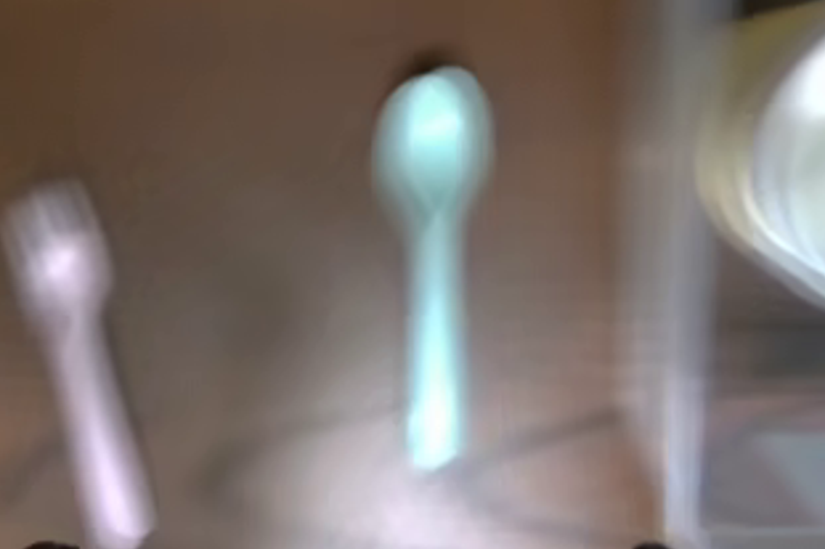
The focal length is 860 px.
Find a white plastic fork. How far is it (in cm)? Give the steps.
Position in the image: (54, 242)
Endpoints: (39, 189), (140, 541)
Size in the image = √((140 - 39)² + (541 - 189)²) = 366 px
Real size ≈ 15.7 cm
Depth = focal length · real size / size in the image = 860 · 15.7 / 366 = 36.9 cm
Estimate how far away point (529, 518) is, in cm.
37.1
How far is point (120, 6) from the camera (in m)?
0.316
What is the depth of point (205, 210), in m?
0.336
